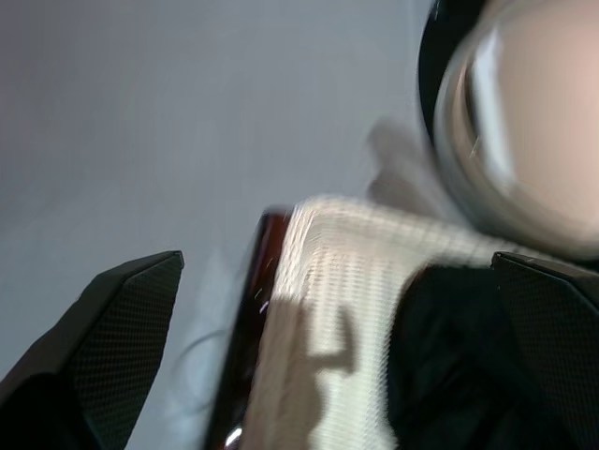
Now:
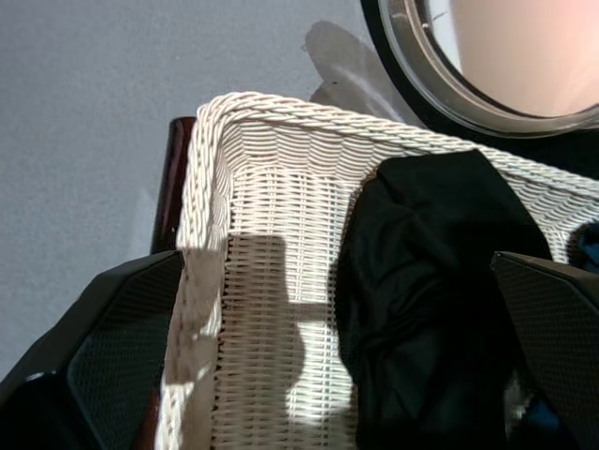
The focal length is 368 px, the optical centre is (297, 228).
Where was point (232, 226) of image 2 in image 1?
[307, 293]
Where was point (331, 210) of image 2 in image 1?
[386, 288]
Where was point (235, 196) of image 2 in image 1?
[311, 271]
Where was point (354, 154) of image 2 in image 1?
[407, 247]
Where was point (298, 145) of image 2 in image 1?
[364, 237]
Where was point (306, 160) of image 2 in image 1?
[369, 248]
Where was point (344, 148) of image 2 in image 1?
[400, 242]
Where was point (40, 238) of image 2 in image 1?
hidden
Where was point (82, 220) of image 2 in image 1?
hidden
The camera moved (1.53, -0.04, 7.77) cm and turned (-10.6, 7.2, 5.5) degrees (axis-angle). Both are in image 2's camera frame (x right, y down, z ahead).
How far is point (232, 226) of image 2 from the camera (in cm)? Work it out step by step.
Match in image 1: (307, 293)
Lens distortion: small
Corrected for the turn = (307, 293) rotated by (10.6, -7.2, -5.5) degrees = (264, 225)
Parallax in x = 264 - 232 = 32 px
Pixels from centre = 264 - 297 = -33 px
Depth = (focal length * move right - pixels from centre * move ahead) / parallax = (368 * 1.53 - (-33) * 7.77) / 32 = (563.04 - (-256.41)) / 32 = 819.45 / 32 = 25.6 cm
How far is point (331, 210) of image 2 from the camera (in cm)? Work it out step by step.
Match in image 1: (386, 288)
Lens distortion: small
Corrected for the turn = (386, 288) rotated by (10.6, -7.2, -5.5) degrees = (339, 213)
Parallax in x = 339 - 331 = 8 px, too small to triangulate
Depth: about 28.2 cm
